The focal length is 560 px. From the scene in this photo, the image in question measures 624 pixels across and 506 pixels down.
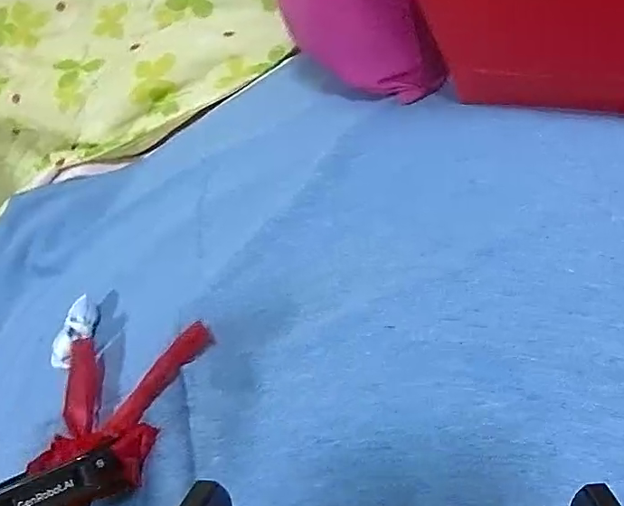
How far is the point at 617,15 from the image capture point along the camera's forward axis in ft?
0.831

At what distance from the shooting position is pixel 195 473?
285 mm

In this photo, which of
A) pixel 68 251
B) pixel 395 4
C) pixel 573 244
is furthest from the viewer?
pixel 68 251

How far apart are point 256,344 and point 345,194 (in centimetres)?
13.4

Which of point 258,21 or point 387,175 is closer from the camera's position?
point 387,175

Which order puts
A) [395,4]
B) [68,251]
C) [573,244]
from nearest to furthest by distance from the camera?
1. [573,244]
2. [395,4]
3. [68,251]

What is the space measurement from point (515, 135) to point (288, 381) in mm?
223

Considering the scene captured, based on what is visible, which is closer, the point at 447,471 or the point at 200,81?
the point at 447,471

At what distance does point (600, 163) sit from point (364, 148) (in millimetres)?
194

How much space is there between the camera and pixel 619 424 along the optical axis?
19.1 centimetres

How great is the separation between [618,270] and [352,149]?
25.4 cm

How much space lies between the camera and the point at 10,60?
946 mm

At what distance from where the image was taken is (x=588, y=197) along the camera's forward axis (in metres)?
0.283

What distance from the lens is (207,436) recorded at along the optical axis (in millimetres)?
300

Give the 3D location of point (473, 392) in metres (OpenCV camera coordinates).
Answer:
(0.072, 0.062, 0.236)

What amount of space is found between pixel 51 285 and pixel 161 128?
32.1 centimetres

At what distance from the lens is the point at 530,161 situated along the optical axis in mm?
330

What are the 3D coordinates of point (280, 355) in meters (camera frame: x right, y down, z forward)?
(-0.018, 0.059, 0.316)

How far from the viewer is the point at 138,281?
49.8 centimetres

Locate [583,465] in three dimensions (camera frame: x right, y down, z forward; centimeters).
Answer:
(10.6, 8.2, 18.8)

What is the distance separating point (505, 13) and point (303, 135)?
252 millimetres

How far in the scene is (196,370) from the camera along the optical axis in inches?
13.65
